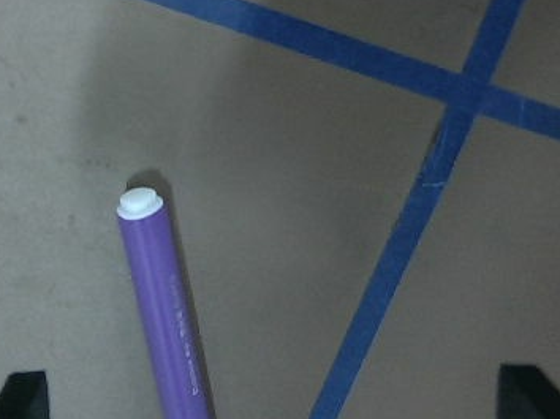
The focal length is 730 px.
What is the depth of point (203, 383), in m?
0.261
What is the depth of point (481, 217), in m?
0.245
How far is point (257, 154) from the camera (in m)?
0.237
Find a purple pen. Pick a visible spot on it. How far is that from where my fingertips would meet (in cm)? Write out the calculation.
Where the fingertips would meet: at (268, 384), depth: about 16.0 cm
Purple pen: at (141, 212), depth: about 23.1 cm
Forward = object depth - fingertip depth = 23.1 - 16.0 = 7.1 cm
Right of the fingertips: about -3.4 cm
Down from the fingertips: about -2.9 cm
Straight-line distance = sqrt(forward^2 + right^2 + down^2) = sqrt(7.1^2 + (-3.4)^2 + (-2.9)^2) = 8.4 cm
